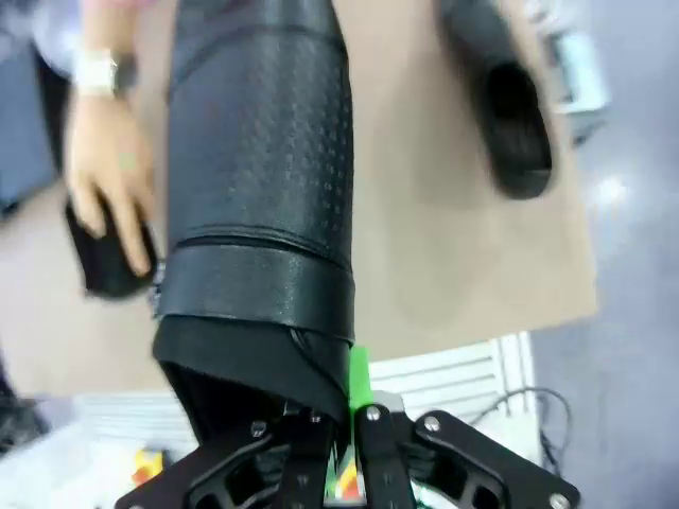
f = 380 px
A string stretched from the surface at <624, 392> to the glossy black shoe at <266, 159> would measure 164.9 centimeters.
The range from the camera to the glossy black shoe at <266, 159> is 10.5 centimeters.
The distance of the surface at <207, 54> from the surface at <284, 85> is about 3.2 centimeters.
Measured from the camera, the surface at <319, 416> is 10.4 centimeters away.
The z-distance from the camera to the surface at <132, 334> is 53.6 centimeters.
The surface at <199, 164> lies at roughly 10.9 centimeters from the camera.
